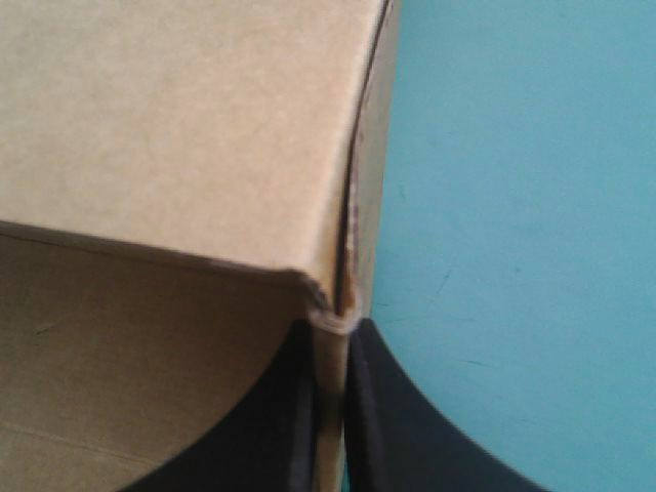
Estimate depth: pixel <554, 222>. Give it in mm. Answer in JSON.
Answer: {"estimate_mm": 277}
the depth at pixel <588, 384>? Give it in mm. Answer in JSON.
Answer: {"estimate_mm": 251}
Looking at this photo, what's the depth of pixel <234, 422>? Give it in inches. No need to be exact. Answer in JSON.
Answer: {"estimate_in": 3}
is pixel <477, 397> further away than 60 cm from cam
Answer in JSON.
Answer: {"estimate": false}
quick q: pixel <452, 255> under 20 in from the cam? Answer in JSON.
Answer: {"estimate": true}
